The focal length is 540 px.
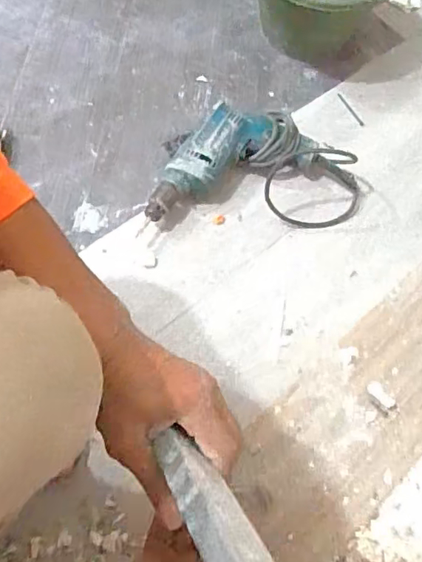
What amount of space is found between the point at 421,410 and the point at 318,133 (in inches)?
16.30

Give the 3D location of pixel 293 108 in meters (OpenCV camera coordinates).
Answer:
(0.132, -0.278, 0.821)

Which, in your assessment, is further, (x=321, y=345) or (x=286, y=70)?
(x=286, y=70)

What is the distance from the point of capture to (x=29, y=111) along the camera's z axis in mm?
796

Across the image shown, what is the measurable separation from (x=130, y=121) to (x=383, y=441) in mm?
554

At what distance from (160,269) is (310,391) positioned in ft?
0.79

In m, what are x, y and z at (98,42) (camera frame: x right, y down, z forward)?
(-0.193, -0.408, 0.865)

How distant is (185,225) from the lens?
0.75m

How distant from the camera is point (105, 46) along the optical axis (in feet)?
2.83

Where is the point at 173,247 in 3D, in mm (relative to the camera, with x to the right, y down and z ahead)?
(-51, -50, 742)

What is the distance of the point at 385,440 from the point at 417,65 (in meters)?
0.61

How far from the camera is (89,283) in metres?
0.44

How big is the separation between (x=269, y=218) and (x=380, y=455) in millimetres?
321

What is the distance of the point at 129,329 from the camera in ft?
1.47

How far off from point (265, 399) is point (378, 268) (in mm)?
235

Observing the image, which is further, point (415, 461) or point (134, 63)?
point (134, 63)

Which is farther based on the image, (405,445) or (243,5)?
(243,5)

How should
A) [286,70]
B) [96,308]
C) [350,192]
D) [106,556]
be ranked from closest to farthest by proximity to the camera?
1. [96,308]
2. [106,556]
3. [350,192]
4. [286,70]

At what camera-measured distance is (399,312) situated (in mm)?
718

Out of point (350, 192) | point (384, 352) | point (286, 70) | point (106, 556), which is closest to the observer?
point (106, 556)

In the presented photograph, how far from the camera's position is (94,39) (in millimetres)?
870

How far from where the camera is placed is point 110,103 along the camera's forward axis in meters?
0.81

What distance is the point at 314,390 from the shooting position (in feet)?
2.22
